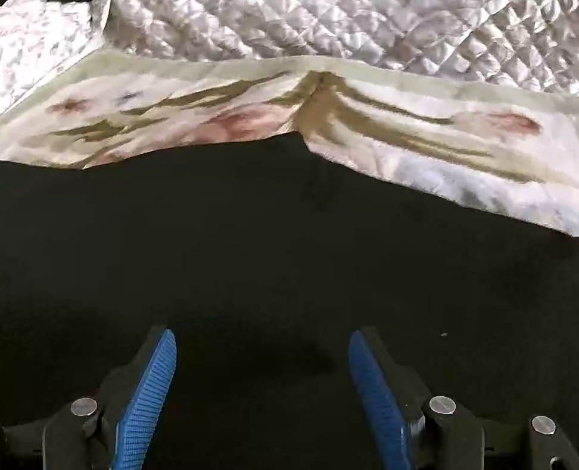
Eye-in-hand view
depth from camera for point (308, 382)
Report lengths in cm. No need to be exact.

13 cm or so.

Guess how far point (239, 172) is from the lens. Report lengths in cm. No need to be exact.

Looks like 22 cm.

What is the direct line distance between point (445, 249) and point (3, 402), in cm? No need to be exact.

Just about 23 cm.

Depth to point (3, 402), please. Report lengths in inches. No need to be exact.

Depth: 5 in.

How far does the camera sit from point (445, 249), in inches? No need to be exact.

7 in or so.

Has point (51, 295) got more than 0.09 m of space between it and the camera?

Yes.

